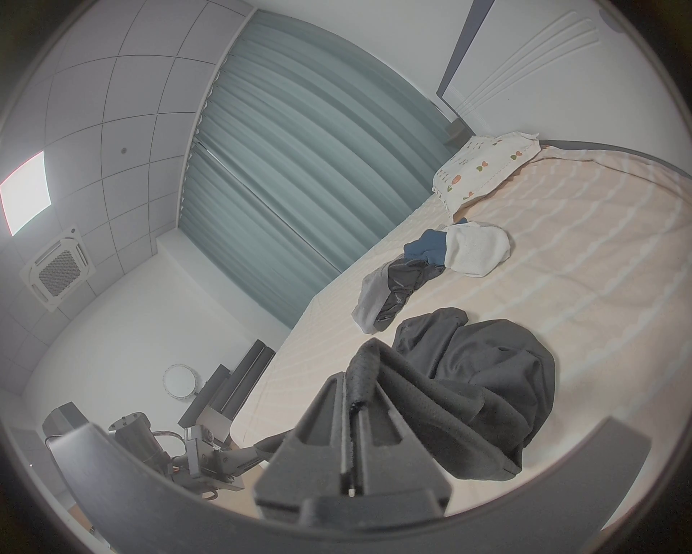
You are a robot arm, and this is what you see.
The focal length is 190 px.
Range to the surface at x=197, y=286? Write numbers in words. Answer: two hundred forty-two centimetres
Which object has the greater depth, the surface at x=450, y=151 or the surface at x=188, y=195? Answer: the surface at x=188, y=195
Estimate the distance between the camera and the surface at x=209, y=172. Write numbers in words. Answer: one hundred seventy-nine centimetres
